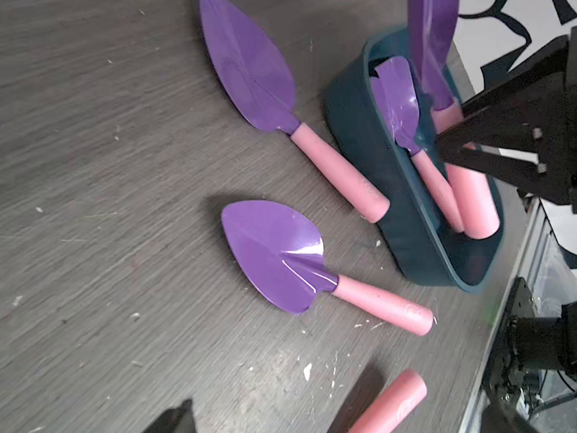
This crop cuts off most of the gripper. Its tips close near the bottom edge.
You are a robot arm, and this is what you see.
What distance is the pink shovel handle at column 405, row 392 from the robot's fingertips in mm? 237
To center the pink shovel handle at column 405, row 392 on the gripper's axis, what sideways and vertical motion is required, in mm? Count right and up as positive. (62, -171)
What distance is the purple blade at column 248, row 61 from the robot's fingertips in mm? 263
